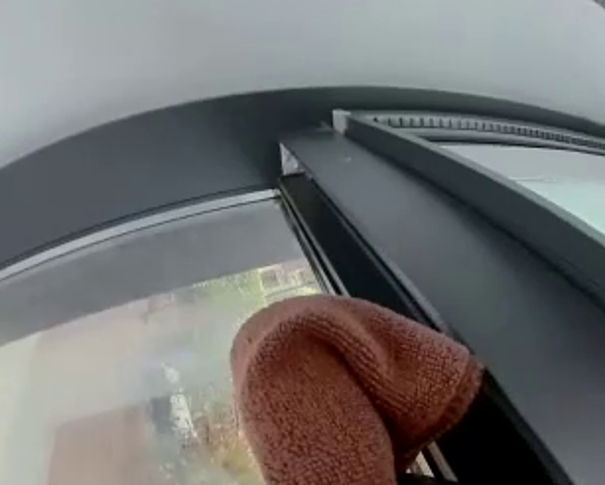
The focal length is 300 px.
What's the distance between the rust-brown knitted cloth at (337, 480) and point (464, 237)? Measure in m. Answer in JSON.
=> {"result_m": 0.120}
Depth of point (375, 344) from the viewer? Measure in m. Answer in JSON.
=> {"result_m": 0.080}
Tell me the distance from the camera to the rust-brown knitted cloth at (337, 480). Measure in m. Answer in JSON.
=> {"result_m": 0.059}
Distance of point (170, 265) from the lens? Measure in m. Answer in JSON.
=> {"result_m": 0.326}
